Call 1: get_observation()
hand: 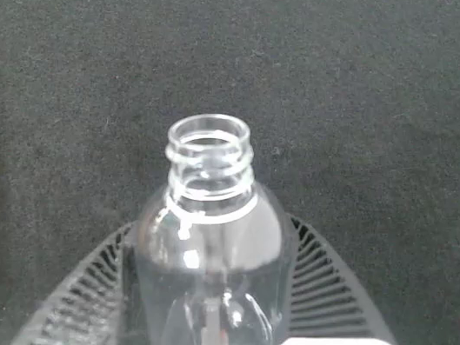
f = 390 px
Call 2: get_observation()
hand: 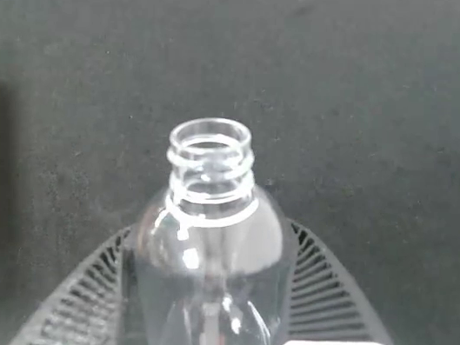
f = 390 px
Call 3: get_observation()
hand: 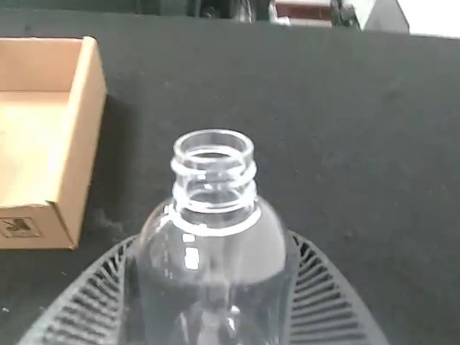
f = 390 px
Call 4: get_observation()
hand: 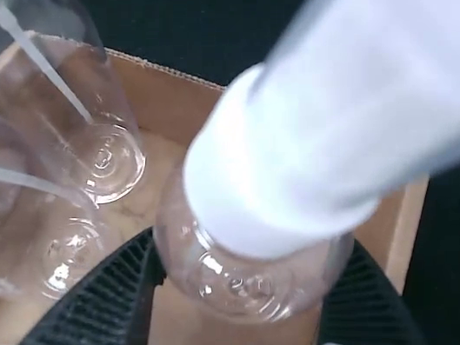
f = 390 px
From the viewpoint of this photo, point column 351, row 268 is 11 cm away.
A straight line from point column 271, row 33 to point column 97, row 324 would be 16 cm long.
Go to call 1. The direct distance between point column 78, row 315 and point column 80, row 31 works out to 21 cm.
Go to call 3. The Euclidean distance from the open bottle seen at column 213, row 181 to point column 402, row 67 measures 30 cm.
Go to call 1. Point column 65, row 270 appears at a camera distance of 19 cm.
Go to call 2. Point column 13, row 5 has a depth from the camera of 32 cm.
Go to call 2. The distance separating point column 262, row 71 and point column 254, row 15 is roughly 6 cm.
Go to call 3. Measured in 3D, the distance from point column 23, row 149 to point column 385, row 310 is 26 cm.
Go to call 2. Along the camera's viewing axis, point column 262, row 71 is 28 cm out.
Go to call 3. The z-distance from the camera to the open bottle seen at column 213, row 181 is 10 cm.
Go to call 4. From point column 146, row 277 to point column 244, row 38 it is 14 cm.
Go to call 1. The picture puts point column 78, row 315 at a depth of 9 cm.
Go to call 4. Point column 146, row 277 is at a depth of 10 cm.
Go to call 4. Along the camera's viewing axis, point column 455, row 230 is 16 cm out.
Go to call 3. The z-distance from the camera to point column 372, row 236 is 25 cm.
